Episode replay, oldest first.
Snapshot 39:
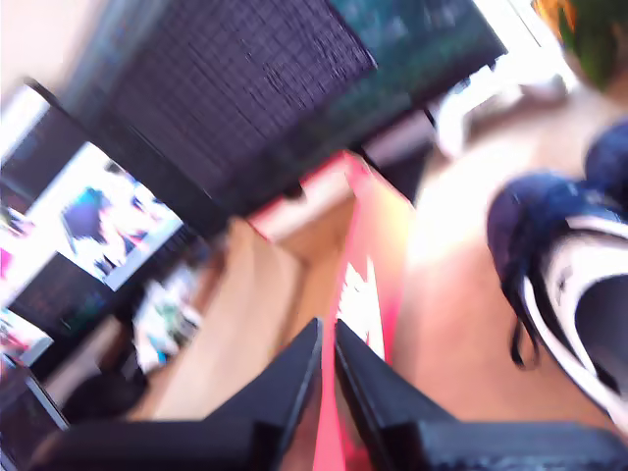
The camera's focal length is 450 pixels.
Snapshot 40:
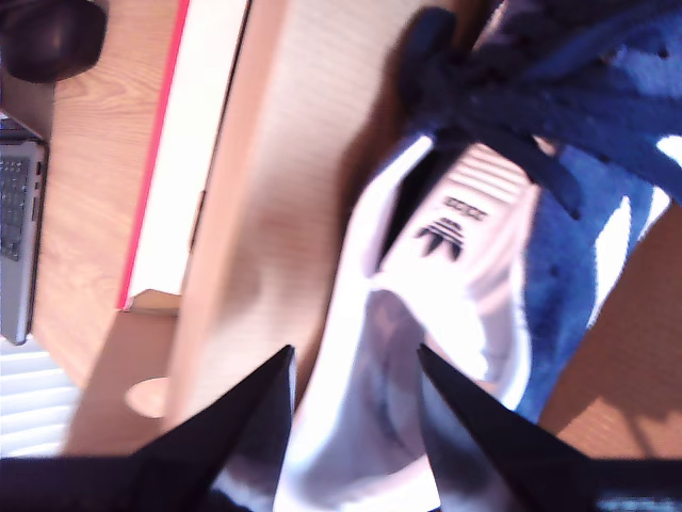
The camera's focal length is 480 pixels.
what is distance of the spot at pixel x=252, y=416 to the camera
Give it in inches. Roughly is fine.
4 inches
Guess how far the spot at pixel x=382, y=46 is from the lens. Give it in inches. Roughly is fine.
6 inches
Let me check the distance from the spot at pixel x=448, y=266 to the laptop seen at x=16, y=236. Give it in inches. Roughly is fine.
23 inches
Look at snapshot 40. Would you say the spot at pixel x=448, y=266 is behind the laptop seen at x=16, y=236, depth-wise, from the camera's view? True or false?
False
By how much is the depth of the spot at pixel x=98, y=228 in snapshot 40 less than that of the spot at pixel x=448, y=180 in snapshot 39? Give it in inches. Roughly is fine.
4 inches
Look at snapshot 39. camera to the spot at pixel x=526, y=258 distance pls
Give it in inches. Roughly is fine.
10 inches
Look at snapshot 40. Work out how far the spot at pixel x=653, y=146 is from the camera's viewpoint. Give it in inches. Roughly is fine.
5 inches
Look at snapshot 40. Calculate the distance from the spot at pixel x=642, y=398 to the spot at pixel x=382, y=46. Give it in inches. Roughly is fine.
6 inches
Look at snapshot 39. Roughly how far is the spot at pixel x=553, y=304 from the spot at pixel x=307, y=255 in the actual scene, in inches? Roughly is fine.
17 inches
